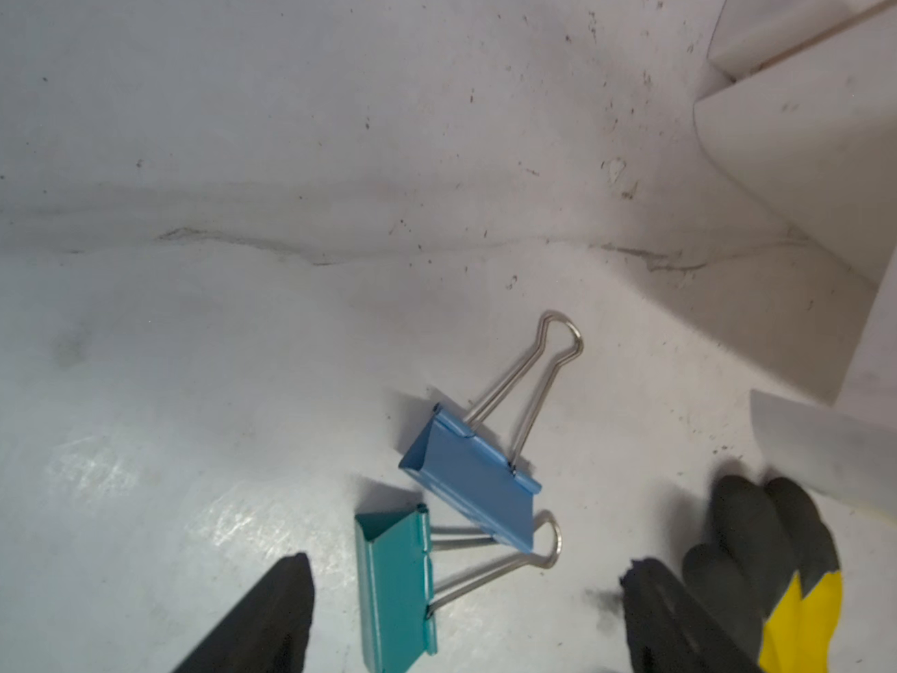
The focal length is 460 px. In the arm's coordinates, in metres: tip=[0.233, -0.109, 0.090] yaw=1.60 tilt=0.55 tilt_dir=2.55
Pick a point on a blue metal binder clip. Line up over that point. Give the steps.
Blue metal binder clip: pixel (452, 461)
Where the gripper would land: (415, 480)
Error right in the image: about 0.012 m
Error up in the image: about 0.005 m
Image right, in the arm's axes = (cos(yaw), sin(yaw)) = (cos(1.60), sin(1.60)) = (-0.029, 1.000)
Image up, in the arm's axes = (-sin(yaw), cos(yaw)) = (-1.000, -0.029)
Move = error right * image right + error up * image up = 0.012 * (-0.029, 1.000) + 0.005 * (-1.000, -0.029) = (-0.005, 0.012) m
Target = tip + move = (0.233, -0.109) + (-0.005, 0.012) = (0.228, -0.097) m
Length of the move = sqrt((-0.005)^2 + 0.012^2) = 0.013 m
Lined up before the move (within 0.02 m)? 0.013 < 0.02, so yes
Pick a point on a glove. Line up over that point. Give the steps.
Glove: pixel (762, 578)
Where the gripper would land: (415, 480)
Error right in the image: about 0.146 m
Error up in the image: about -0.054 m
Image right, in the arm's axes = (cos(yaw), sin(yaw)) = (cos(1.60), sin(1.60)) = (-0.029, 1.000)
Image up, in the arm's axes = (-sin(yaw), cos(yaw)) = (-1.000, -0.029)
Move = error right * image right + error up * image up = 0.146 * (-0.029, 1.000) + (-0.054) * (-1.000, -0.029) = (0.050, 0.148) m
Target = tip + move = (0.233, -0.109) + (0.050, 0.148) = (0.283, 0.039) m
Length of the move = sqrt(0.050^2 + 0.148^2) = 0.156 m
Lined up before the move (within 0.02 m)? 0.156 >= 0.02, so no
